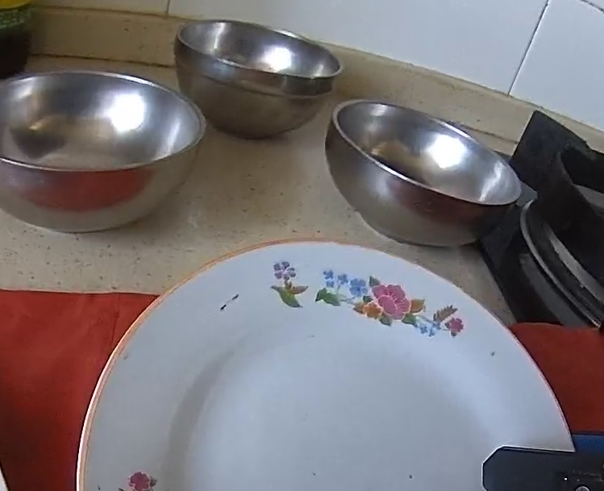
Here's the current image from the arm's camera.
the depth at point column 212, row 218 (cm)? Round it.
32
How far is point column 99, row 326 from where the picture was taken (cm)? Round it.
23
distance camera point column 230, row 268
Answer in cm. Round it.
18
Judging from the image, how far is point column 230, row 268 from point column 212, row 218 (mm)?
137
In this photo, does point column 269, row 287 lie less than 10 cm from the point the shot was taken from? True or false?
false
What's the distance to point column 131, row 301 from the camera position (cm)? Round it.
24
